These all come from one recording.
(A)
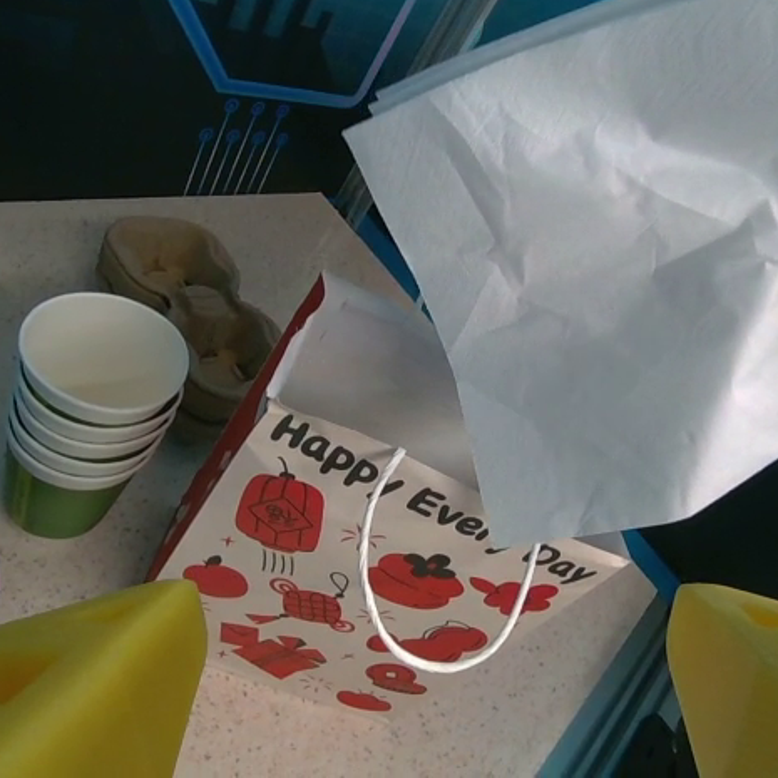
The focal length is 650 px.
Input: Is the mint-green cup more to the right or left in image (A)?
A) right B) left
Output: B) left
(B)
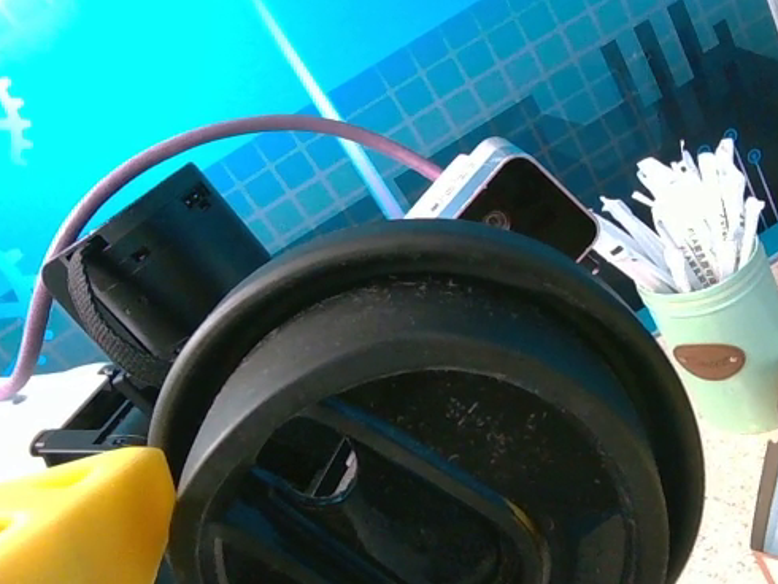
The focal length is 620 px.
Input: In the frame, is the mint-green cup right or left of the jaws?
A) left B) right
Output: B) right
